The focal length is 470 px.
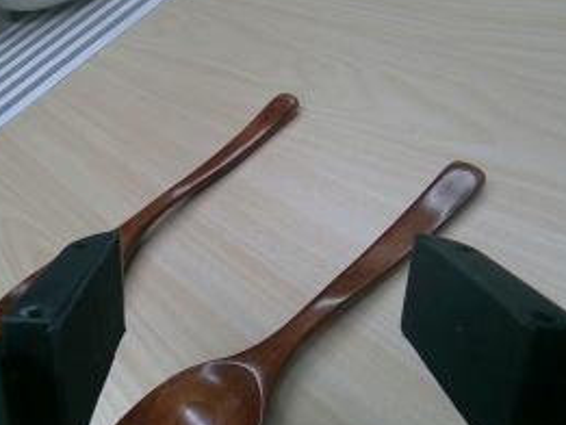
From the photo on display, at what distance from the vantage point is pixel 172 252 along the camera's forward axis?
0.21m

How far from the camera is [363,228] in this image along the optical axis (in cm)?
19.7

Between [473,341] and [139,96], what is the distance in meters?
0.27

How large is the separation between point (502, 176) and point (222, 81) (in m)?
0.16

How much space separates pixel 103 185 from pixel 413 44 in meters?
0.18

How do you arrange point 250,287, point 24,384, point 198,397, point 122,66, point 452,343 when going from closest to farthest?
point 24,384, point 452,343, point 198,397, point 250,287, point 122,66

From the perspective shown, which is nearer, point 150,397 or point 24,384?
point 24,384

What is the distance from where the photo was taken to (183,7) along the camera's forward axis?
35.9 cm

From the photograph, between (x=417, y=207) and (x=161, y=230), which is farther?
(x=161, y=230)

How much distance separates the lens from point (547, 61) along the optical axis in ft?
0.77

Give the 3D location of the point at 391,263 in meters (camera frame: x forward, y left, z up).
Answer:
(0.178, -0.039, -0.019)

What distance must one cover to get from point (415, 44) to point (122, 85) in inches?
7.20

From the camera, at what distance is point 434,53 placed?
10.10 inches

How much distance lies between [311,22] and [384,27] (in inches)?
1.87

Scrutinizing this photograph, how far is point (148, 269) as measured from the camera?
0.678 feet

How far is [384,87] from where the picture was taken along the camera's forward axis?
0.25 m

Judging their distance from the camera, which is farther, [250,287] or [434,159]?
[434,159]

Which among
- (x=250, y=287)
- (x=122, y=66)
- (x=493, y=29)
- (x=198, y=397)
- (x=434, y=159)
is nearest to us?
(x=198, y=397)

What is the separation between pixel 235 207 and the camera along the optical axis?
0.719ft

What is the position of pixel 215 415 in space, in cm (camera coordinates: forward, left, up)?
(15.1, 2.2, -6.7)

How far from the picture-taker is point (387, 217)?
19.8 cm

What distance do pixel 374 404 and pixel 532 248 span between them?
0.08 meters

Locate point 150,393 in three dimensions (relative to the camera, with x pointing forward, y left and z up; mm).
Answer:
(158, 46, -63)
